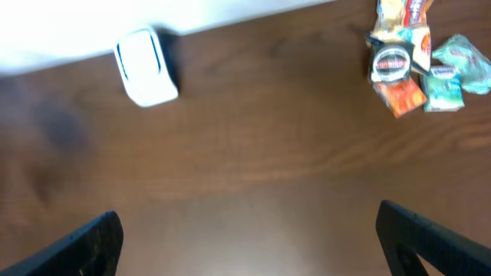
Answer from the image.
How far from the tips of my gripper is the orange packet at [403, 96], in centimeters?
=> 44.7 cm
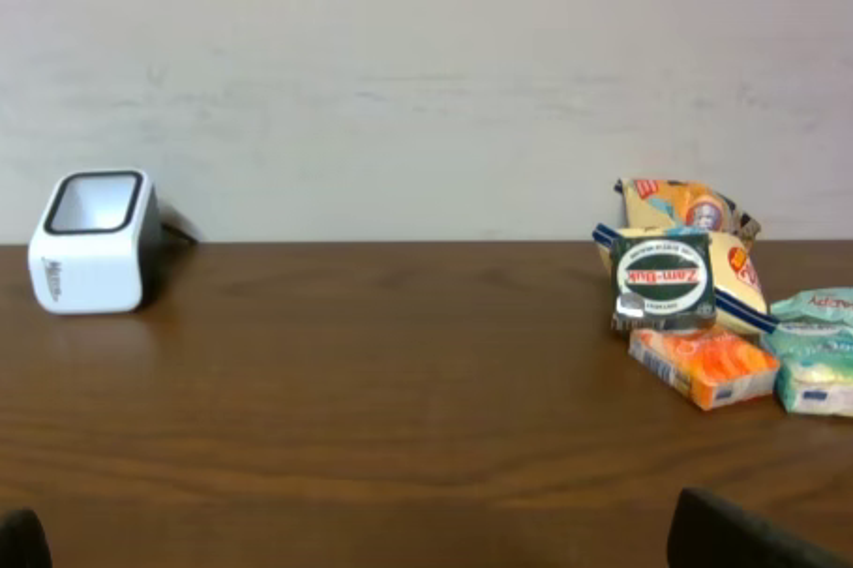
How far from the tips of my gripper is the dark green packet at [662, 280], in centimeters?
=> 39.2 cm
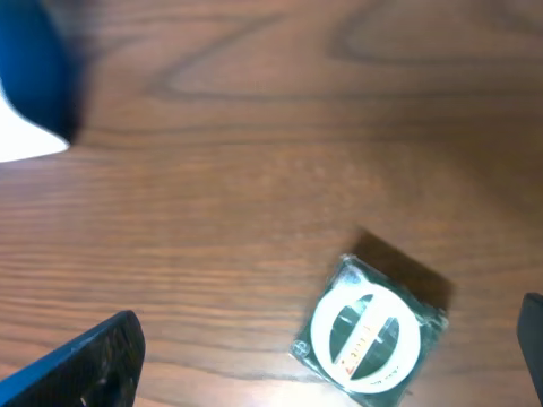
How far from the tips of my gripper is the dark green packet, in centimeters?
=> 10.6 cm
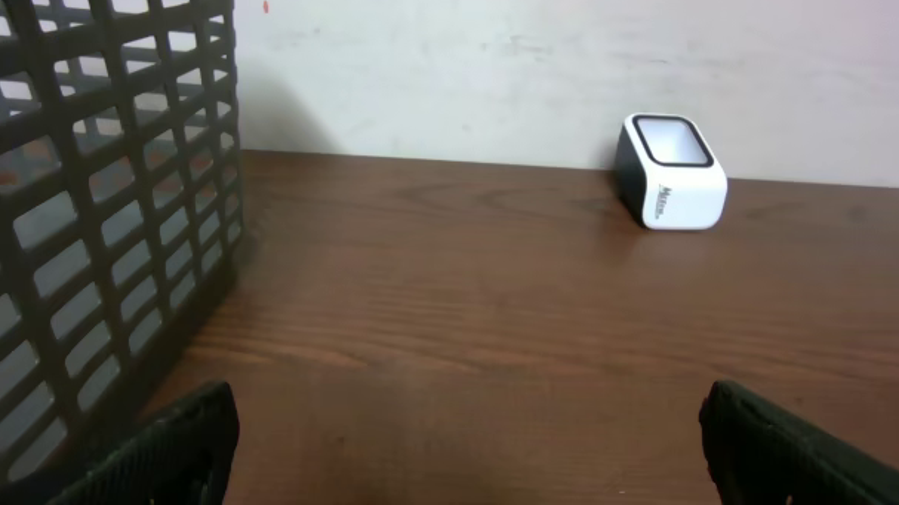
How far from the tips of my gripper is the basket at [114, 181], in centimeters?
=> 22.0 cm
